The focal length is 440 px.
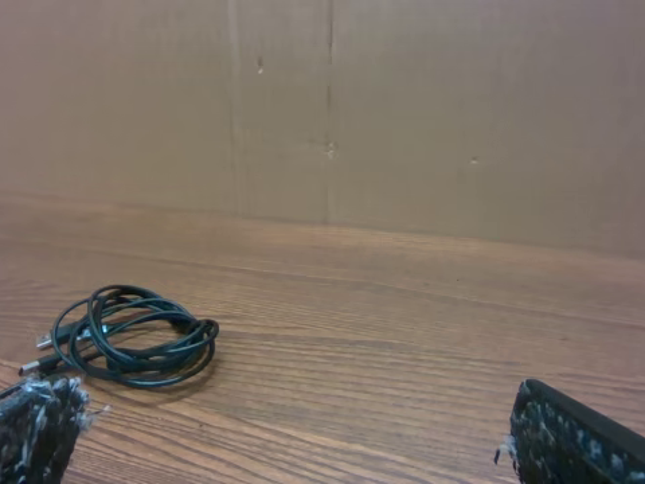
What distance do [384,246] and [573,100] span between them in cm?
27.8

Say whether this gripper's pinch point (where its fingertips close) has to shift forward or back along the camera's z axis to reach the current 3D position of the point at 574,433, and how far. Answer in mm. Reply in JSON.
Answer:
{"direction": "back", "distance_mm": 17}

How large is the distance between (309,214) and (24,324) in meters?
0.385

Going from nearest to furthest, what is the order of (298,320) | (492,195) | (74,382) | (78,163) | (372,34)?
(74,382) → (298,320) → (372,34) → (492,195) → (78,163)

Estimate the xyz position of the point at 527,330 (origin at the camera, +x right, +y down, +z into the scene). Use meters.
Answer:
(0.193, 0.083, 0.420)

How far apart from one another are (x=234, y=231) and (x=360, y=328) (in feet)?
0.944

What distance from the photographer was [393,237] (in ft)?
2.018

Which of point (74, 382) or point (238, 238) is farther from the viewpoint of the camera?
point (238, 238)

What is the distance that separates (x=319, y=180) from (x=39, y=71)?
0.493 metres

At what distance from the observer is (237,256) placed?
56.3 cm

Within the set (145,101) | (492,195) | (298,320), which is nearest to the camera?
(298,320)

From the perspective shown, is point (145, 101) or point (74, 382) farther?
point (145, 101)

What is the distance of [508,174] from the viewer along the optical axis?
1.850 ft

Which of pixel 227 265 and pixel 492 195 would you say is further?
pixel 492 195

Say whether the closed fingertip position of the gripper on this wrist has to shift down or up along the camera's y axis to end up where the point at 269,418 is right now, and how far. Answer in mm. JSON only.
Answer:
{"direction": "down", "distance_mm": 97}

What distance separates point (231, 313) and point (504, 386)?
258 millimetres

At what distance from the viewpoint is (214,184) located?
2.226 ft

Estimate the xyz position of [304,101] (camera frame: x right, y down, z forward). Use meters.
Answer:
(-0.025, -0.191, 0.593)

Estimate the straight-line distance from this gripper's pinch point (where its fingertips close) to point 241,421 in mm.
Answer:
251

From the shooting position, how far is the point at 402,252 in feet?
1.885

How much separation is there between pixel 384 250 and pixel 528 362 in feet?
0.781

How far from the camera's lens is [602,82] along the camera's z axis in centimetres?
50.1

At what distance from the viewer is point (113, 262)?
0.548 metres

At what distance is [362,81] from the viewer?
56.4 cm

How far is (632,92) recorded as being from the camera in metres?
0.498

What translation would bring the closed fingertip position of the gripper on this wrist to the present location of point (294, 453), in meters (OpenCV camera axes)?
(-0.014, 0.109, 0.200)

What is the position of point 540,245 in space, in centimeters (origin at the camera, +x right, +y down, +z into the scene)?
(28.9, 0.4, 59.1)
